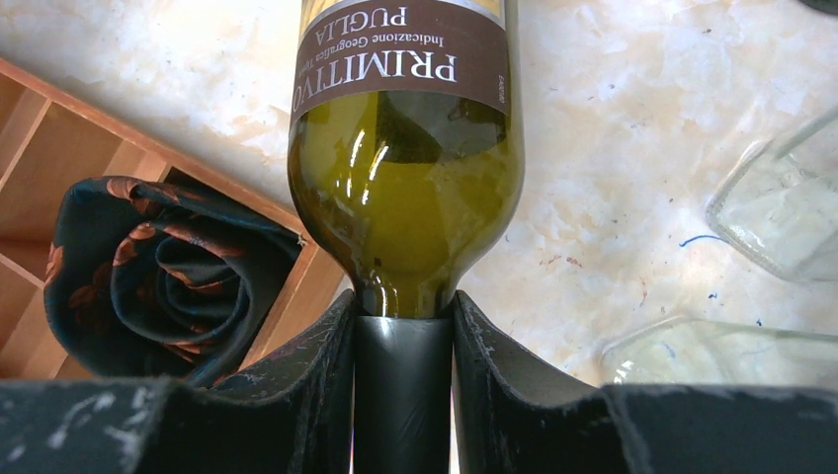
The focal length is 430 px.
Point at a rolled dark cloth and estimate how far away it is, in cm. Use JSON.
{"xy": [167, 272], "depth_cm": 20.3}
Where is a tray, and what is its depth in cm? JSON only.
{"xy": [40, 167], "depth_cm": 23.1}
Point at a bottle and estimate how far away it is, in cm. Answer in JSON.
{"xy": [404, 167], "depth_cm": 10.3}
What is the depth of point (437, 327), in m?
0.11
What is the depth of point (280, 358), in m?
0.09
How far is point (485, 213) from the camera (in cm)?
11.3
